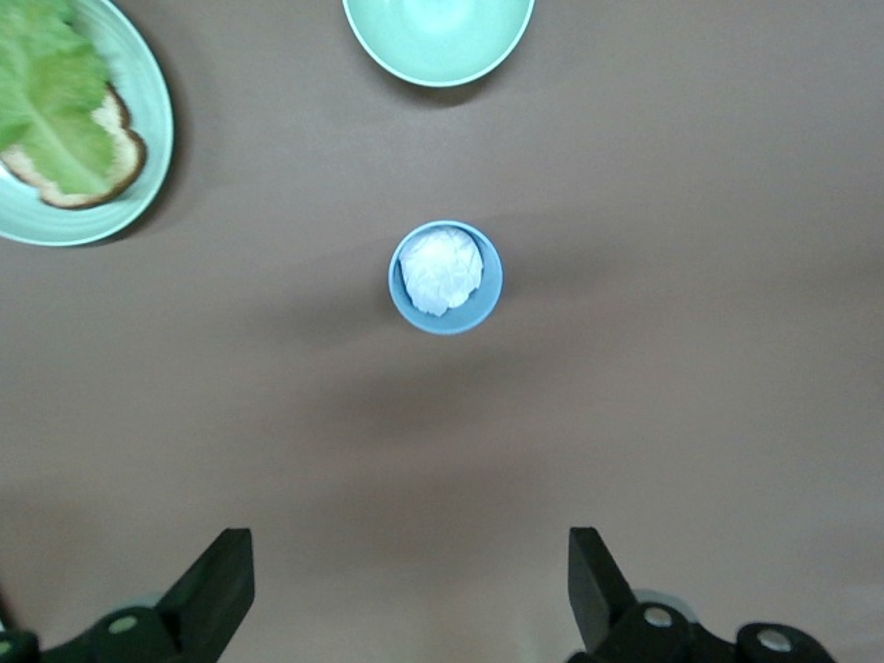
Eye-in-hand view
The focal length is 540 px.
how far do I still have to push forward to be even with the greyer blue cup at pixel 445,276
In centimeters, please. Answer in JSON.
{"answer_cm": 26}
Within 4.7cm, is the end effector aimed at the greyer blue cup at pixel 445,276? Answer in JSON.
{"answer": false}
